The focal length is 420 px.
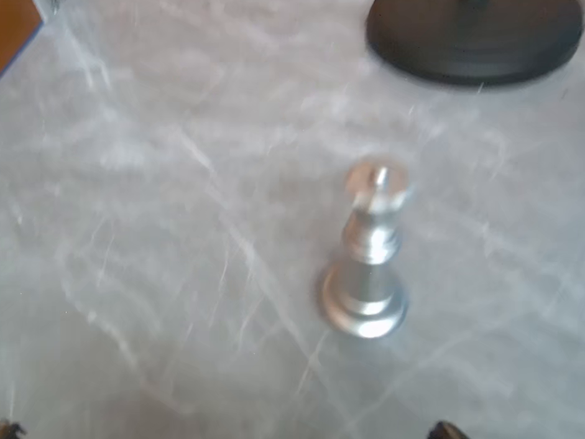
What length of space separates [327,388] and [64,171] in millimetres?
178

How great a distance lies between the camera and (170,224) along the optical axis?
197 millimetres

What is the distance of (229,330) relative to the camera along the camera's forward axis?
0.543 ft

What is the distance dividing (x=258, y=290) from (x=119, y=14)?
0.27 metres

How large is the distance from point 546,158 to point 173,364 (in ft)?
0.61

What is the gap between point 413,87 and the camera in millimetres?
247

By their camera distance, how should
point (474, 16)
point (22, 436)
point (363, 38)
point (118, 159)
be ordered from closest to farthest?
1. point (22, 436)
2. point (118, 159)
3. point (474, 16)
4. point (363, 38)

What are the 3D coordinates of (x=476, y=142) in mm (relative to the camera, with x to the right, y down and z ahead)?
(87, -36, 221)

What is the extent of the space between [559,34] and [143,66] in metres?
0.25

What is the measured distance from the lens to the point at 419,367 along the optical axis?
15.7 cm

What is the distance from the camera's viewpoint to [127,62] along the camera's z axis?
0.928ft

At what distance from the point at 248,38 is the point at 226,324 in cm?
20.1

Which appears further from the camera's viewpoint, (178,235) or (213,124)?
(213,124)

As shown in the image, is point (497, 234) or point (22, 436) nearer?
point (22, 436)

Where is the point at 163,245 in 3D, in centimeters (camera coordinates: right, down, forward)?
(-6.2, 1.1, 19.0)

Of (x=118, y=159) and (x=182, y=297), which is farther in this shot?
(x=118, y=159)

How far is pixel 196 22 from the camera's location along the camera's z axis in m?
0.31

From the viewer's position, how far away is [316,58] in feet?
0.89

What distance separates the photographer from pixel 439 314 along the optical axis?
6.64 inches

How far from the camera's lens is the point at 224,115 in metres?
0.24

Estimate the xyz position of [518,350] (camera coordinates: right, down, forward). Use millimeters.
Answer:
(76, 42, 161)

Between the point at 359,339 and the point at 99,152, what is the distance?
17.1 cm

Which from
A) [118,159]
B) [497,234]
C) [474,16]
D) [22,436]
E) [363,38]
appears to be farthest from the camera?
[363,38]
